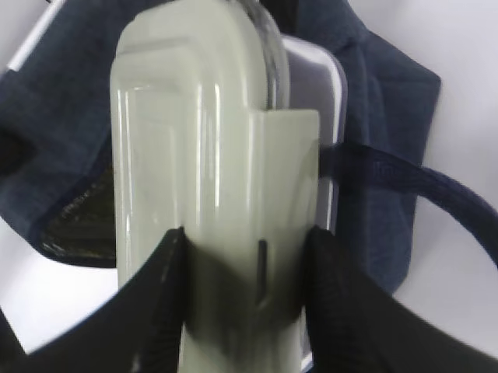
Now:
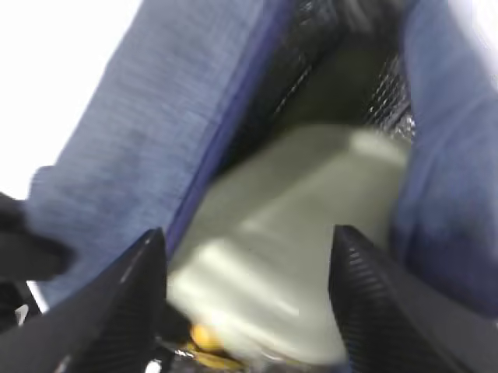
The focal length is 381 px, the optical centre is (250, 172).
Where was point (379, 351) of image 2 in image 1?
on the gripper
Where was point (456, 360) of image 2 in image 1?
on the gripper
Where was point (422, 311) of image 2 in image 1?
on the gripper
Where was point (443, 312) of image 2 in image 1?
on the gripper
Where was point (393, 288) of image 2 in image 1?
on the gripper
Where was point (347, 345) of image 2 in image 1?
on the gripper
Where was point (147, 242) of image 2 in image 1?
on the gripper
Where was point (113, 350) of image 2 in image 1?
on the gripper
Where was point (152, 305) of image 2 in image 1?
on the gripper
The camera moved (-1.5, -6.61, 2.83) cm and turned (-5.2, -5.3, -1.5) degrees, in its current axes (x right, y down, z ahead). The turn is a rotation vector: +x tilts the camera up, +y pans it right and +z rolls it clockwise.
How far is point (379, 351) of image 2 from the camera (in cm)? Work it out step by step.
Same point in image 1: it moves with the camera, so can't triangulate
Depth by eye ≈ 8.3 cm
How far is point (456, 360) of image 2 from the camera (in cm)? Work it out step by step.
Same point in image 1: it moves with the camera, so can't triangulate
Depth by eye ≈ 5.8 cm
